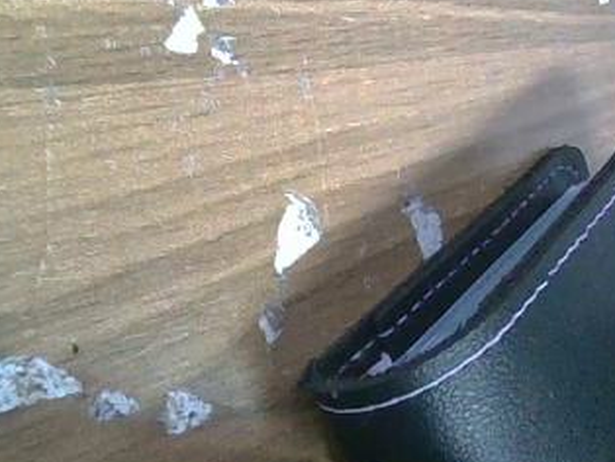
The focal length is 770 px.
How far into the scene is the point at (140, 190), counting from the camera? (in centimeters) Seen from the camera, the point at (140, 190) lies at a depth of 8.4 cm.
Tell me how far into the scene the point at (134, 51) sits, measured from the camera. (in centimeters) From the viewpoint of this photo, the point at (134, 51) is 8.5 cm away.
Tell me if the point at (67, 300) is nearer to the camera than 5 cm. (Y/N) N.
Tell me how far it is between the point at (140, 190) and the point at (134, 51). (in centimeters) Straight-line distance, the point at (140, 190) to the point at (134, 51): 1.5 cm.
How much distance separates the camera from the point at (318, 320)? (in centimeters) In camera coordinates, the point at (318, 320) has a depth of 9.8 cm.
What's the camera depth reading for the point at (18, 345)? (in centimeters) From the lens, the point at (18, 345) is about 7.5 cm away.
Could you estimate how far the point at (265, 94) is from the camera? (in centimeters) The depth at the point at (265, 94) is 9.5 cm.
